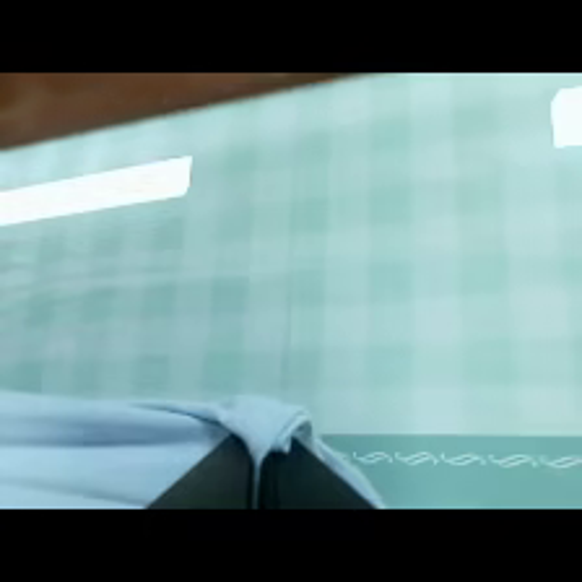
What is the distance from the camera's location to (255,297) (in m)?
0.583

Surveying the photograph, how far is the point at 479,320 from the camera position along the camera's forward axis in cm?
50.3

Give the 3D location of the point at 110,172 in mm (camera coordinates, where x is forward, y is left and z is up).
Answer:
(704, 168, 178)

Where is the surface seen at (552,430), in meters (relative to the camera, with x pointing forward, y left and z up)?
(0.455, -0.228, -0.081)

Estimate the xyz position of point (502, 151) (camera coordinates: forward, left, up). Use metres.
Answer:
(0.543, -0.227, 0.156)

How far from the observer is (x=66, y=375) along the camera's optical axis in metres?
0.625

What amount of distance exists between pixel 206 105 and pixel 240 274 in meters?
0.224

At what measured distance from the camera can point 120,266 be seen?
2.143ft

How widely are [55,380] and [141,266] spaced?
0.151 meters

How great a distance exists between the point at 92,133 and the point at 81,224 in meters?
0.128

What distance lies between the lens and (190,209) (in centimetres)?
64.6

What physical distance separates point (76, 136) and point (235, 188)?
0.813 ft

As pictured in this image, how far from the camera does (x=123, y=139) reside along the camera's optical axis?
71.4 centimetres

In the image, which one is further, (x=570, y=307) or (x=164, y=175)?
(x=164, y=175)

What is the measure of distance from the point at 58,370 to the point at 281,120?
0.358m

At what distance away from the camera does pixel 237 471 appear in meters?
0.152

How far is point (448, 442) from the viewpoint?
478 millimetres

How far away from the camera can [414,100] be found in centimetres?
59.2

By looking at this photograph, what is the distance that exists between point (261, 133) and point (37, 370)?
35.2cm
